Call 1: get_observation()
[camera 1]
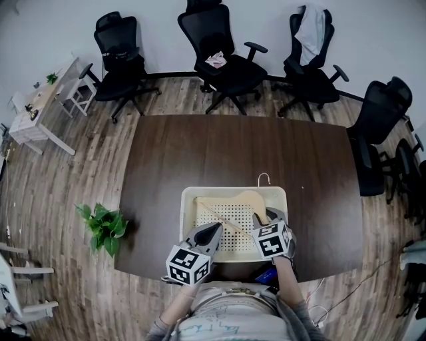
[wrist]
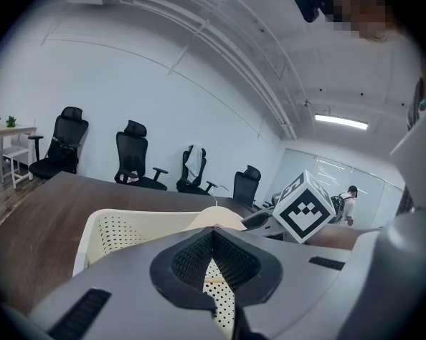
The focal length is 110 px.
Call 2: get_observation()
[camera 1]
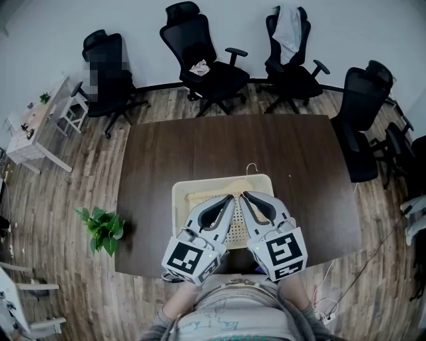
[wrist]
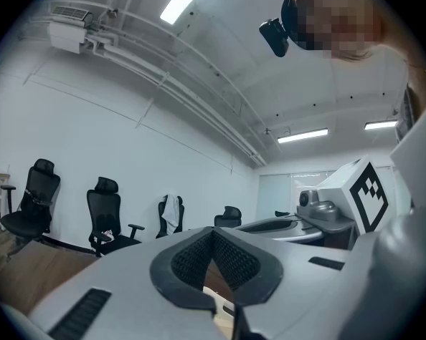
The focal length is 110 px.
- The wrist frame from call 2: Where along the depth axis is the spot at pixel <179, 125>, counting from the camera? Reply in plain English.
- Around 6.9 feet.
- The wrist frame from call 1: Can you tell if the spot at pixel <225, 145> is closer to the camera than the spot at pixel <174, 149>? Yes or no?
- No.
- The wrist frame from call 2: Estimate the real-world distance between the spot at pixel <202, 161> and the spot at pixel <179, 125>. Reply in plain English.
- My estimate is 3.0 feet.
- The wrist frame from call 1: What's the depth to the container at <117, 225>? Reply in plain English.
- Depth: 0.5 feet.
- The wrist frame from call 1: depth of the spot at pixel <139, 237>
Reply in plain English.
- Approximately 0.6 feet.
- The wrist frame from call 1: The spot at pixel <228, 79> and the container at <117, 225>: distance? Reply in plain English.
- Around 8.9 feet.
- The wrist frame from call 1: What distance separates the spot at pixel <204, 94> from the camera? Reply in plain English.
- Maybe 5.7 feet.
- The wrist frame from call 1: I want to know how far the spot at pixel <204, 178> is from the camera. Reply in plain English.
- 7.2 feet, roughly.
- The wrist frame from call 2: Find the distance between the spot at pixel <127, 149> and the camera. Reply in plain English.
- Estimated at 4.6 feet.
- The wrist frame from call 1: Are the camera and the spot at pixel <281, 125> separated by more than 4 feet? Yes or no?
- Yes.
